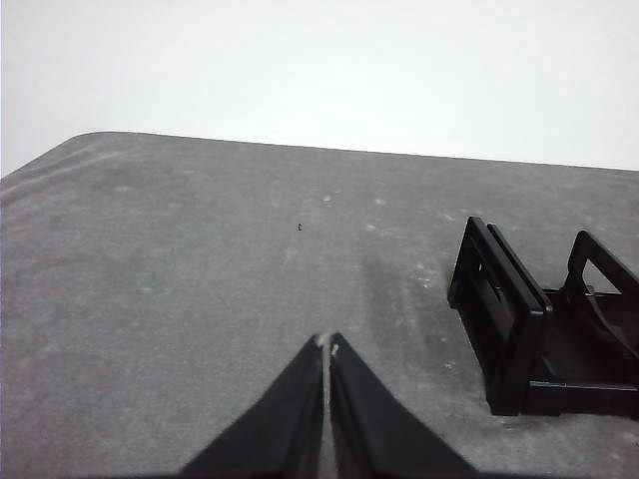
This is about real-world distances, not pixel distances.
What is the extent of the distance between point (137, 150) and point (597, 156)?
0.704 metres

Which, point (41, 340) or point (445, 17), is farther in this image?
point (445, 17)

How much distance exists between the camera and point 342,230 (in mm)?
481

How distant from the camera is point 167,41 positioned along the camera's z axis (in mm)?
649

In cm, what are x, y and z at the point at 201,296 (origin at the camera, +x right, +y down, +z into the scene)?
(-10.0, 4.5, 36.2)

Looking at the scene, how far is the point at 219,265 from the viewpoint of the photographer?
0.402m

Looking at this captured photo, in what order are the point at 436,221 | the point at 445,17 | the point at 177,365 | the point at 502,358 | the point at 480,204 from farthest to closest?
the point at 445,17
the point at 480,204
the point at 436,221
the point at 177,365
the point at 502,358

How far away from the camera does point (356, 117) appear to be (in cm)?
69.8

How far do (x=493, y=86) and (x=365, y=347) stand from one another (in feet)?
1.682

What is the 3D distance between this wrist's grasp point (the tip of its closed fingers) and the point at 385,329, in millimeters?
227

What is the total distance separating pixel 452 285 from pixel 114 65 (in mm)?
585

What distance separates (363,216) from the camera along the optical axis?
51.4 cm

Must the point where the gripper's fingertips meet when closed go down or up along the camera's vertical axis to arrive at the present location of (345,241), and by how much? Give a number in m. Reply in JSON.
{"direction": "up", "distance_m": 0.028}

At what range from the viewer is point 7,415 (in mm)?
253

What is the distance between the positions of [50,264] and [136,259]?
67 mm

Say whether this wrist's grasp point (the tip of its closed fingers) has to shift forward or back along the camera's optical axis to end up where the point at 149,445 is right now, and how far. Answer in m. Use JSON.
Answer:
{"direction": "forward", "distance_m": 0.121}

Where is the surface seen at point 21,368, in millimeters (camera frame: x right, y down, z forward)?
(-191, 80, 284)

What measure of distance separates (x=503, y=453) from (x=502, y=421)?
2.3 centimetres

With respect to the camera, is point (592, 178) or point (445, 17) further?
point (592, 178)

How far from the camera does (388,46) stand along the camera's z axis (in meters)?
0.648

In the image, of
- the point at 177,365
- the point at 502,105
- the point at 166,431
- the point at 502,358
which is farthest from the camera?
the point at 502,105

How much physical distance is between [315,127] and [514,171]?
0.313 metres

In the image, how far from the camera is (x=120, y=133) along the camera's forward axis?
71.2 cm

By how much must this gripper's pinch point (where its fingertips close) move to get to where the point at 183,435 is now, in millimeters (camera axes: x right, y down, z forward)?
(-80, 78, 128)

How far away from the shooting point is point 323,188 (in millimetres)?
578

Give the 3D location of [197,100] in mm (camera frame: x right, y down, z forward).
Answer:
(-196, -212, 688)
